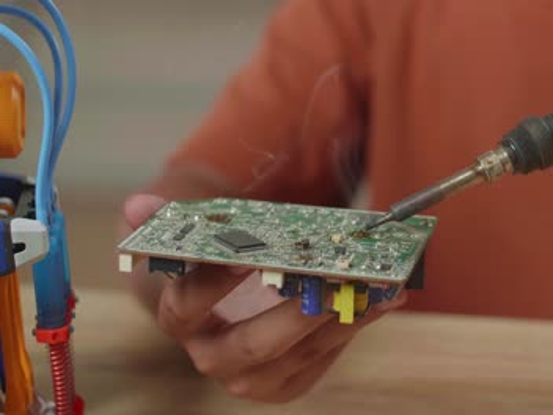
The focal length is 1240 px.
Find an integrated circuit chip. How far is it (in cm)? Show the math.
Position in the image: (239, 241)
Endpoints: (216, 236), (264, 246)
Span in pixels = √((264 − 216)² + (246 − 236)²) = 49 px
Actual span ≈ 2.1 cm
Distance = focal length × actual span / span in pixels = 1240 × 2.1 / 49 = 53.1 cm
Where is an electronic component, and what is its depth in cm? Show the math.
Position in the image: (288, 249)
Endpoints: (121, 242), (417, 261)
Span in pixels = √((417 − 121)² + (261 − 242)²) = 297 px
Actual span ≈ 12.8 cm
Distance = focal length × actual span / span in pixels = 1240 × 12.8 / 297 = 53.4 cm
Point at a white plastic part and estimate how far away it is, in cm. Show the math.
Position in the image: (29, 241)
Endpoints: (25, 219), (32, 263)
Span in pixels = √((32 − 25)² + (263 − 219)²) = 45 px
Actual span ≈ 1.8 cm
Distance = focal length × actual span / span in pixels = 1240 × 1.8 / 45 = 49.6 cm
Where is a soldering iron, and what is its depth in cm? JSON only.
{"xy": [539, 140], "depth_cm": 57.3}
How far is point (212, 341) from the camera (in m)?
0.650
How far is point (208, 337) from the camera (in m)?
0.655
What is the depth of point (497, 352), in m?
0.711
